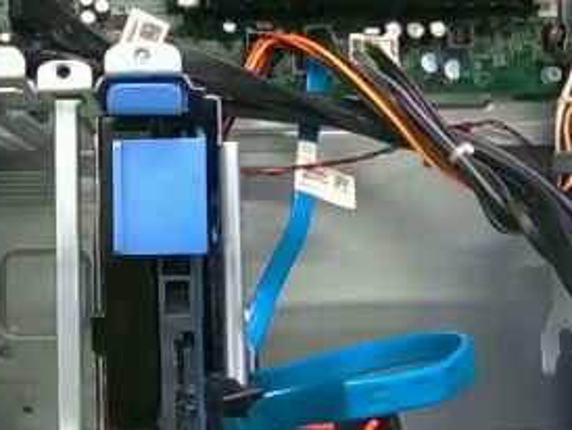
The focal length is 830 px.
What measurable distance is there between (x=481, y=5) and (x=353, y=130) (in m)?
0.090

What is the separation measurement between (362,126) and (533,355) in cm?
14.0

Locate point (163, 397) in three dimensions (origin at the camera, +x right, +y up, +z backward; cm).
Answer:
(-2.8, -4.2, -19.0)

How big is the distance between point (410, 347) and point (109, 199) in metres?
0.087

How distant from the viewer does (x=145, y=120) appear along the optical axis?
18.7cm

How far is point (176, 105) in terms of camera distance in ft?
0.601

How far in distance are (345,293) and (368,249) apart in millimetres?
21

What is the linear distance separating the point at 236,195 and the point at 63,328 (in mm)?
51

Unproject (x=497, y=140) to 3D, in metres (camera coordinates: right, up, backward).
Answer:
(0.087, 0.031, -0.352)

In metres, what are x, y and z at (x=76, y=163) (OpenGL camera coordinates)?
(-0.048, 0.012, -0.185)

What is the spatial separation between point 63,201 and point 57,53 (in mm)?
97

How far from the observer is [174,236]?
0.608ft

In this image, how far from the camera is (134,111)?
183 millimetres

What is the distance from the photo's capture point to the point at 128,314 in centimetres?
18.8

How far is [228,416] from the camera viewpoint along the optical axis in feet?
0.507

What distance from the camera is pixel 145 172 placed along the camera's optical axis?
0.185m

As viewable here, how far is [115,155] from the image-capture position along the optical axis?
0.182 m

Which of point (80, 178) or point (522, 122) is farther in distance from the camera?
point (522, 122)

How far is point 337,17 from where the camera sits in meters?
0.327
